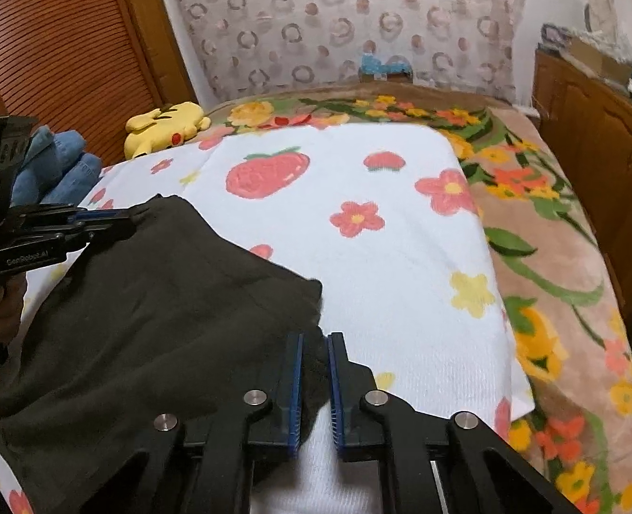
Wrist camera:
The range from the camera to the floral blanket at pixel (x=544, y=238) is forty-seven centimetres.
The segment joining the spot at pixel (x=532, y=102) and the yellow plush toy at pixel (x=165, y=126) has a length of two hundred five centimetres.
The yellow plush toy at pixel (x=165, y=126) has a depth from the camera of ninety-five centimetres.
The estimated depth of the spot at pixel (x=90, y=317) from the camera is sixteen centimetres.
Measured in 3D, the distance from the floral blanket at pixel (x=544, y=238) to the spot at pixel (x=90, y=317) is sixty-nine centimetres.
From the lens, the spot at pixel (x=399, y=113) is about ninety-six centimetres away.
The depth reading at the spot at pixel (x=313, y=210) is twenty-two centimetres.
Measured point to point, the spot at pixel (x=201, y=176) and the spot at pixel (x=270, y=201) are eleven centimetres apart.
